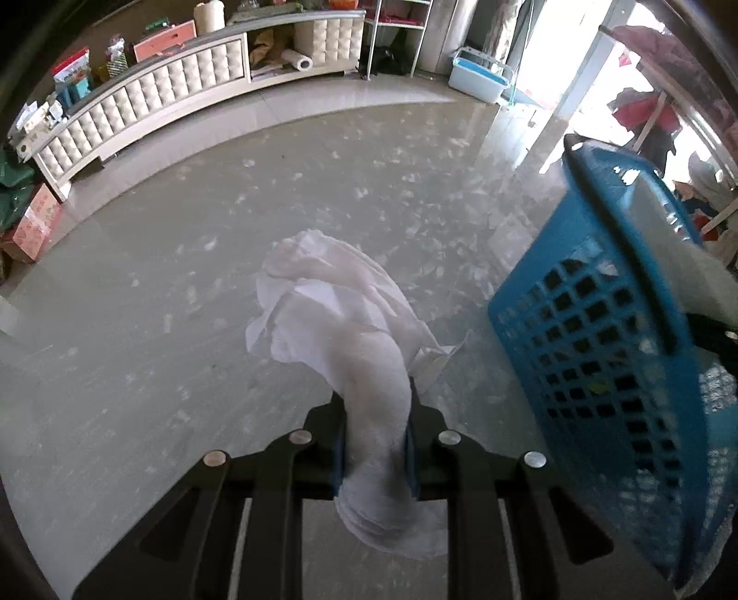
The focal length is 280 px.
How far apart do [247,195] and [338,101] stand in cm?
116.5

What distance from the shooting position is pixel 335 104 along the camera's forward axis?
1.008 meters

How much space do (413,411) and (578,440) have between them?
4.54 inches

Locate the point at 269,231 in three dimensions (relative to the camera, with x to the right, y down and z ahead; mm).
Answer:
(-79, -59, 200)

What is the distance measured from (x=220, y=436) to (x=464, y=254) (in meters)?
0.217

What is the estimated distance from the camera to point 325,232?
8.05 inches

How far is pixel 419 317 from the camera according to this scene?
0.615ft

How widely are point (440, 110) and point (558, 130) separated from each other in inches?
11.18

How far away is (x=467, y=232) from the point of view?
8.82 inches

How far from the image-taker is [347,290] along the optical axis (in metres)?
0.115

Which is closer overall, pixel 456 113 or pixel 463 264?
pixel 463 264

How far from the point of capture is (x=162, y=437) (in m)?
0.132

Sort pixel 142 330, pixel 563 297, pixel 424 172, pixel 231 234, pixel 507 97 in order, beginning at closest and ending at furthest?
pixel 563 297 → pixel 142 330 → pixel 231 234 → pixel 424 172 → pixel 507 97

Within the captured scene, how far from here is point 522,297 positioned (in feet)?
0.474

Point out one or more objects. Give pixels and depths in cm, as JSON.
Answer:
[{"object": "thin white cloth", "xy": [342, 319], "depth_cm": 10.8}, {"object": "blue plastic basket", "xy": [600, 351], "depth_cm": 9.3}]

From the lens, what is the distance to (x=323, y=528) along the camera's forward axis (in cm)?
12.8

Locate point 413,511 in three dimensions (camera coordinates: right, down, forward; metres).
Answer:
(0.015, 0.074, 0.084)

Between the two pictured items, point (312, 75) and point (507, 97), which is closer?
point (312, 75)
